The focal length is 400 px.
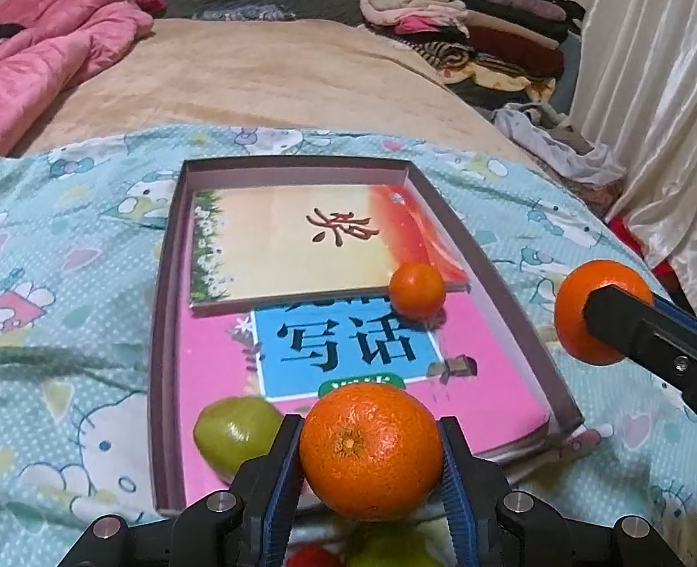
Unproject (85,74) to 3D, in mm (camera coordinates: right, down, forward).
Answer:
(-574, -468, 631)

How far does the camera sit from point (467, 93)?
1424mm

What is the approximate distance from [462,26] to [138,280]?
1.633m

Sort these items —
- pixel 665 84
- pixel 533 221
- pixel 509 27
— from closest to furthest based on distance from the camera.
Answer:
pixel 533 221, pixel 665 84, pixel 509 27

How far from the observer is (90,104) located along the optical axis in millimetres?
508

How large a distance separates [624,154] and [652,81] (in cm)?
36.5

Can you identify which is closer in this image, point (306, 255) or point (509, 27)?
point (306, 255)

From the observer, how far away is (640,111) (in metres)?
1.187

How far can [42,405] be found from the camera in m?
0.176

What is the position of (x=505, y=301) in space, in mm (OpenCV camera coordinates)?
(111, 11, 265)

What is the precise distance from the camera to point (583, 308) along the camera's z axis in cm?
11.7

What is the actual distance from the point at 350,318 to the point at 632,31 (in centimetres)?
183.8

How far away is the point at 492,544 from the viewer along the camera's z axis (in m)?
0.062

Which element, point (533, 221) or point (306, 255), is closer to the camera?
point (306, 255)

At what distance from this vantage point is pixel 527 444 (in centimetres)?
18.6

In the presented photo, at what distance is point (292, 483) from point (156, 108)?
0.572 m

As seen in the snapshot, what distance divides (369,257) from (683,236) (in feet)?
4.642

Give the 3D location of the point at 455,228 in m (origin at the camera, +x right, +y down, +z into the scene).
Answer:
(0.090, -0.048, 0.326)

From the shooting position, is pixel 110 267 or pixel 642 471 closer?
pixel 642 471

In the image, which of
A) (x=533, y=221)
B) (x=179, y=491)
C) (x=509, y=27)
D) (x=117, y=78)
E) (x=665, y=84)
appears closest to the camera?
(x=179, y=491)

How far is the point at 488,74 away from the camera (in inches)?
55.52

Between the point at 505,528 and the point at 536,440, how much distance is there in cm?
14.7

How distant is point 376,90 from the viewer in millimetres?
706
